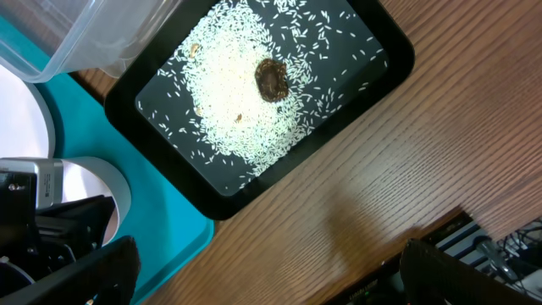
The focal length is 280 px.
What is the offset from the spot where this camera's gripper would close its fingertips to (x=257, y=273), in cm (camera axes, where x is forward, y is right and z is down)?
(29.1, -1.5, 13.7)

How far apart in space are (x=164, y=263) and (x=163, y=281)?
2.7cm

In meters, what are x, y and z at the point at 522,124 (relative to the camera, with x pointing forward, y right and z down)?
(0.284, 0.266, -0.028)

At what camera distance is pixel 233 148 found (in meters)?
0.327

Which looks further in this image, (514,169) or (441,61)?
(514,169)

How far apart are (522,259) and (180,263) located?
42.6 cm

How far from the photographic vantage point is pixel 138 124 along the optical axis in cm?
32.3

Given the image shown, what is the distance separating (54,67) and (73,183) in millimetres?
162

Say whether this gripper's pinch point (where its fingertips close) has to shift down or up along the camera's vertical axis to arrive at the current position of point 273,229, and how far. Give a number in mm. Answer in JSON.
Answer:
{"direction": "down", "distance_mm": 67}

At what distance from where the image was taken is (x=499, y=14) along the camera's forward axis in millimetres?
256

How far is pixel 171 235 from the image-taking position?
0.381m

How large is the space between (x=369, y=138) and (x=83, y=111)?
0.345m

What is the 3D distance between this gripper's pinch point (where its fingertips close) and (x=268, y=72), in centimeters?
20.9

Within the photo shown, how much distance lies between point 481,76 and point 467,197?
0.450 feet

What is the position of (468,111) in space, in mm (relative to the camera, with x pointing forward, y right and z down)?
(286, 211, -42)

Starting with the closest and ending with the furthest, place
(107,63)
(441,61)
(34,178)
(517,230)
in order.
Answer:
(34,178), (441,61), (107,63), (517,230)

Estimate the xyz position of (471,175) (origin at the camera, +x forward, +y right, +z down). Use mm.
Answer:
(308, 229, 28)

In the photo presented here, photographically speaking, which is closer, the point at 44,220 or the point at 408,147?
the point at 44,220

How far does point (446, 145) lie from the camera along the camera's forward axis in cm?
30.0

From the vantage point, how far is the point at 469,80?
0.277 m

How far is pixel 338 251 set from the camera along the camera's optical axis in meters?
0.359

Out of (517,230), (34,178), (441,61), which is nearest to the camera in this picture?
(34,178)

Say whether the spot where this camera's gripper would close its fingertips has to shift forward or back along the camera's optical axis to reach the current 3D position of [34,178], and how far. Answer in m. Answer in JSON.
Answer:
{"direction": "forward", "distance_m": 0.122}

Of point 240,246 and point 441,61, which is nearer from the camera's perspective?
point 441,61

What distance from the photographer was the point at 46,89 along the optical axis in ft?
1.094

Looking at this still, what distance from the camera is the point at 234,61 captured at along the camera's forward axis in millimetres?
295

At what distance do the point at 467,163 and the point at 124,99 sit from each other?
392 mm
